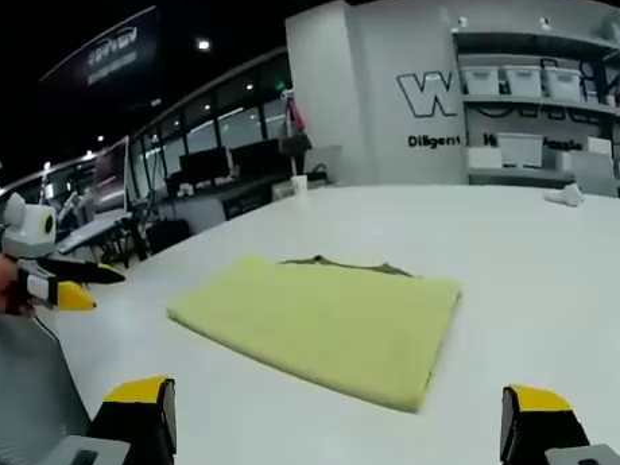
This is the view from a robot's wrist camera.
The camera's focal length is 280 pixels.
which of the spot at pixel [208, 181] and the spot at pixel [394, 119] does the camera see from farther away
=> The spot at pixel [208, 181].
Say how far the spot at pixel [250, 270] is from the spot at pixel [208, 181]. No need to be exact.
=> About 9 ft.
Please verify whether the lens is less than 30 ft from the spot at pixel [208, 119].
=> Yes.
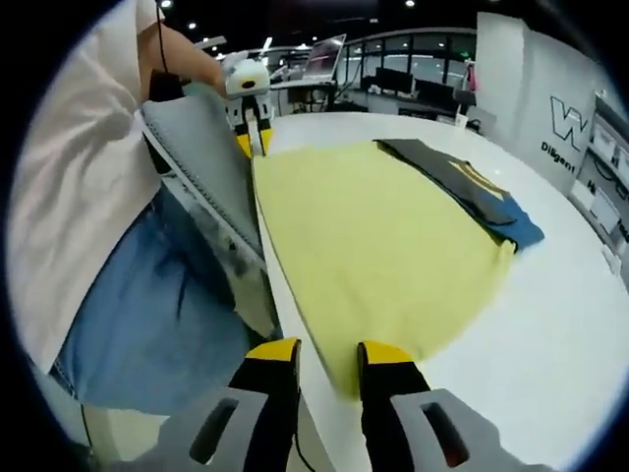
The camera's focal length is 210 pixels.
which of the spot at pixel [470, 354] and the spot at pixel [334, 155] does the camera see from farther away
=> The spot at pixel [334, 155].
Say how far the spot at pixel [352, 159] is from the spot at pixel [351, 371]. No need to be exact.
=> About 1 ft.
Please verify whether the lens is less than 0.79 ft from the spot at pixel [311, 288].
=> Yes.
